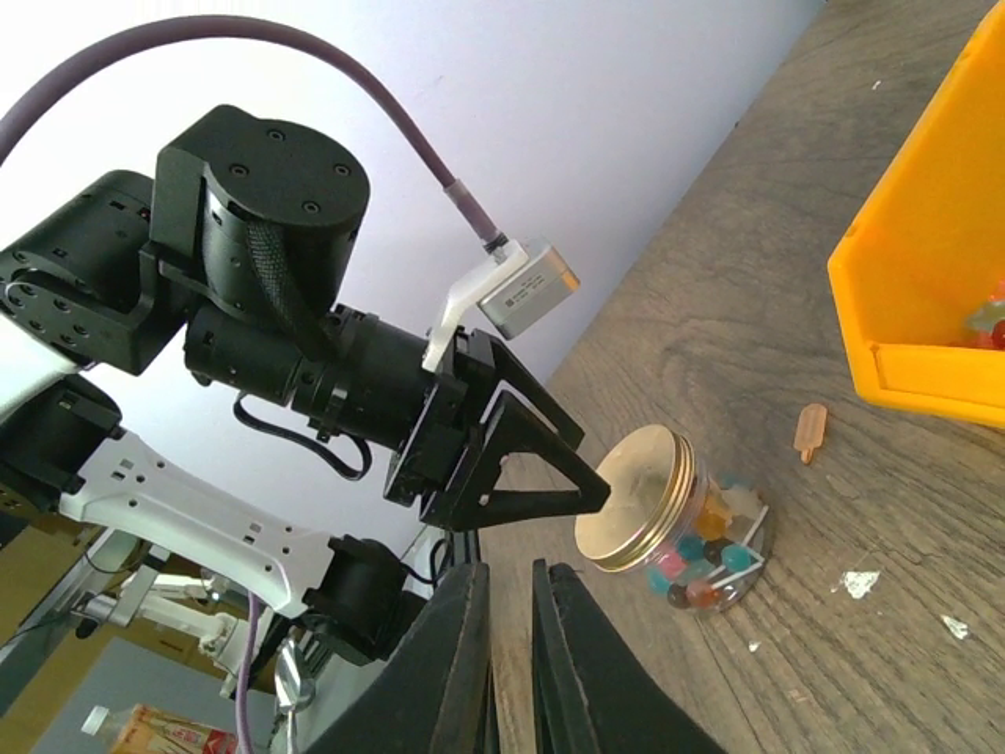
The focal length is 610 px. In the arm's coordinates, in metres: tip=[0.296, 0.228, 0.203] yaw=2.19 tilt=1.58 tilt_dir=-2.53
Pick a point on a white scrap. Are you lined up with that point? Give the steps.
White scrap: at (958, 627)
Where the gripper would land if lowered straight down: below the picture
Error right in the picture ≈ 0.017 m
Error up in the picture ≈ 0.091 m
Picture right, in the arm's axes = (cos(yaw), sin(yaw)) = (cos(2.19), sin(2.19)) = (-0.580, 0.814)
Picture up, in the arm's axes = (-sin(yaw), cos(yaw)) = (-0.814, -0.580)
Move = error right × picture right + error up × picture up = 0.017 × (-0.580, 0.814) + 0.091 × (-0.814, -0.580) = (-0.084, -0.039) m
Goal = tip + move = (0.296, 0.228) + (-0.084, -0.039) = (0.212, 0.189) m
Length of the move = √((-0.084)² + (-0.039)²) = 0.093 m
Lined up (within 0.02 m)? 0.093 ≥ 0.02, so no
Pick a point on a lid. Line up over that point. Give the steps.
Lid: at (647, 472)
Where the gripper would land if lowered straight down: below the picture
Error right in the picture ≈ -0.040 m
Error up in the picture ≈ 0.198 m
Picture right, in the arm's axes = (cos(yaw), sin(yaw)) = (cos(2.19), sin(2.19)) = (-0.580, 0.814)
Picture up, in the arm's axes = (-sin(yaw), cos(yaw)) = (-0.814, -0.580)
Move = error right × picture right + error up × picture up = -0.040 × (-0.580, 0.814) + 0.198 × (-0.814, -0.580) = (-0.138, -0.147) m
Goal = tip + move = (0.296, 0.228) + (-0.138, -0.147) = (0.158, 0.081) m
Length of the move = √((-0.138)² + (-0.147)²) = 0.202 m
Lined up to begin with (within 0.02 m)? 0.202 ≥ 0.02, so no
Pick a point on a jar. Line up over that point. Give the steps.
Jar: at (679, 525)
Where the gripper would land if lowered straight down: below the picture
Error right in the picture ≈ -0.042 m
Error up in the picture ≈ 0.168 m
Picture right, in the arm's axes = (cos(yaw), sin(yaw)) = (cos(2.19), sin(2.19)) = (-0.580, 0.814)
Picture up, in the arm's axes = (-sin(yaw), cos(yaw)) = (-0.814, -0.580)
Move = error right × picture right + error up × picture up = -0.042 × (-0.580, 0.814) + 0.168 × (-0.814, -0.580) = (-0.112, -0.132) m
Goal = tip + move = (0.296, 0.228) + (-0.112, -0.132) = (0.184, 0.096) m
Length of the move = √((-0.112)² + (-0.132)²) = 0.173 m
Lined up to begin with (within 0.02 m)? 0.173 ≥ 0.02, so no
